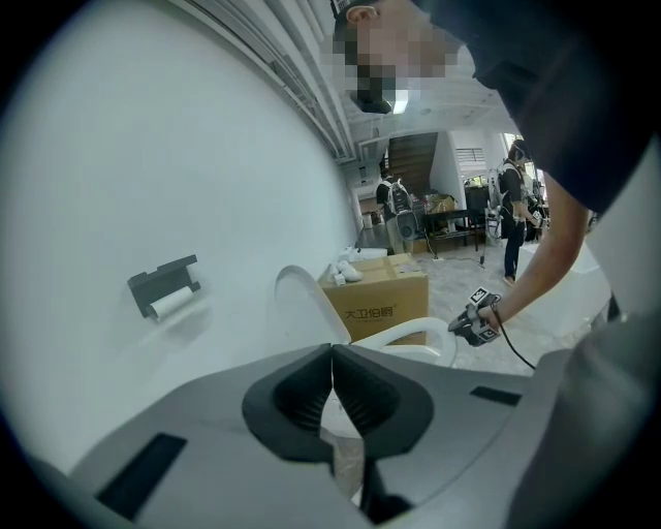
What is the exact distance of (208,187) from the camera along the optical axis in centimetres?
47.7

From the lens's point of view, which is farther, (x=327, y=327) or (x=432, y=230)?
(x=432, y=230)

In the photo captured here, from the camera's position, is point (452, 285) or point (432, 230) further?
point (432, 230)

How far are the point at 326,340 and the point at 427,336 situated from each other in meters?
1.039

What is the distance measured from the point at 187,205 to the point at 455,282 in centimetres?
266.6

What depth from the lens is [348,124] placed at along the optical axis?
242.5 cm

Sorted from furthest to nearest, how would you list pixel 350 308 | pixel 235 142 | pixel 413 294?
pixel 350 308 → pixel 413 294 → pixel 235 142

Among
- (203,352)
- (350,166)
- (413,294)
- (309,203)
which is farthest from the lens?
(350,166)

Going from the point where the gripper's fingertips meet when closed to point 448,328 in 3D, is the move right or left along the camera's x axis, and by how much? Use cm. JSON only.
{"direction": "right", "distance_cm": 42.3}

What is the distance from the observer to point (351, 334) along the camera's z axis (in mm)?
1176

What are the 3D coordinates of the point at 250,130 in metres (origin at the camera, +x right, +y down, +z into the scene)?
(-0.469, -0.826, 0.717)

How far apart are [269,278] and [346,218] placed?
111.11 inches

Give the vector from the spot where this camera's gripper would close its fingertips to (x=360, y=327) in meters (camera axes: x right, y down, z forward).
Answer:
(0.248, 0.414, 1.021)

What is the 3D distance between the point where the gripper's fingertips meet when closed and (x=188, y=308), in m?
0.502

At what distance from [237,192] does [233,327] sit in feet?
1.898

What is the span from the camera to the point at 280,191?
38.57 inches

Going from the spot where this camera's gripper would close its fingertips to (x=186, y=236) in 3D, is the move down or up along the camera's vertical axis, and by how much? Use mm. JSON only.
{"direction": "up", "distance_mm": 148}

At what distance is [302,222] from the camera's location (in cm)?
121.8

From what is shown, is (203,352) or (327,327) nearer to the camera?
(203,352)

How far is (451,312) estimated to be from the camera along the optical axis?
4.324 ft

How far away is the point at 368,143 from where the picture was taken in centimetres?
299.3

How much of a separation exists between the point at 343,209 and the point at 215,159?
9.464 feet

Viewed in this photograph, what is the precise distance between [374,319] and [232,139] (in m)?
1.407

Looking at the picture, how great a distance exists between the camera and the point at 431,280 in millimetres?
2054

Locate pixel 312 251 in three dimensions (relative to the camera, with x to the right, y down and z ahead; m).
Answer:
(-0.128, -0.122, 1.322)

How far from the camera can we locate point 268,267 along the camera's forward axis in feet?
2.495

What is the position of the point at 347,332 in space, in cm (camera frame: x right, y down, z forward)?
(10.9, 36.0, 80.3)
